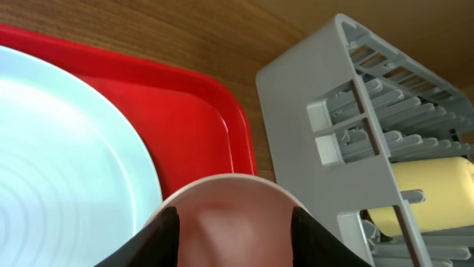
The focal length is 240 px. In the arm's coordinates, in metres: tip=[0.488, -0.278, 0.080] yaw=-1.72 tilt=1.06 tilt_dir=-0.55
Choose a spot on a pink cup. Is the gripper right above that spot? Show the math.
Pink cup: pixel (234, 207)
Going straight down, the gripper lands at: (209, 224)
Offset right in the picture ≈ 0.007 m
Offset up in the picture ≈ 0.007 m
Picture right, in the arm's axes = (cos(yaw), sin(yaw)) = (cos(-1.72), sin(-1.72)) = (-0.149, -0.989)
Picture up, in the arm's axes = (-sin(yaw), cos(yaw)) = (0.989, -0.149)
Move = offset right × picture right + offset up × picture up = 0.007 × (-0.149, -0.989) + 0.007 × (0.989, -0.149) = (0.006, -0.008) m
New position = tip + move = (0.488, -0.278) + (0.006, -0.008) = (0.494, -0.286) m
Distance to move = √(0.006² + (-0.008)²) = 0.010 m
Lined up (within 0.02 m)? 0.010 < 0.02, so yes
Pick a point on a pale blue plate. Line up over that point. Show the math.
Pale blue plate: pixel (81, 192)
Going straight down, the gripper lands at: (209, 224)
Offset right in the picture ≈ -0.051 m
Offset up in the picture ≈ 0.019 m
Picture right, in the arm's axes = (cos(yaw), sin(yaw)) = (cos(-1.72), sin(-1.72)) = (-0.149, -0.989)
Picture up, in the arm's axes = (-sin(yaw), cos(yaw)) = (0.989, -0.149)
Move = offset right × picture right + offset up × picture up = -0.051 × (-0.149, -0.989) + 0.019 × (0.989, -0.149) = (0.026, 0.048) m
New position = tip + move = (0.488, -0.278) + (0.026, 0.048) = (0.514, -0.230) m
Distance to move = √(0.026² + 0.048²) = 0.055 m
Lined up before moving (within 0.02 m)? 0.055 ≥ 0.02, so no
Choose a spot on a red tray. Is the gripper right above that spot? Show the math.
Red tray: pixel (181, 110)
Going straight down, the gripper lands at: (209, 224)
Offset right in the picture ≈ 0.001 m
Offset up in the picture ≈ 0.094 m
Picture right, in the arm's axes = (cos(yaw), sin(yaw)) = (cos(-1.72), sin(-1.72)) = (-0.149, -0.989)
Picture up, in the arm's axes = (-sin(yaw), cos(yaw)) = (0.989, -0.149)
Move = offset right × picture right + offset up × picture up = 0.001 × (-0.149, -0.989) + 0.094 × (0.989, -0.149) = (0.093, -0.015) m
New position = tip + move = (0.488, -0.278) + (0.093, -0.015) = (0.581, -0.293) m
Distance to move = √(0.093² + (-0.015)²) = 0.094 m
Lined up (within 0.02 m)? 0.094 ≥ 0.02, so no
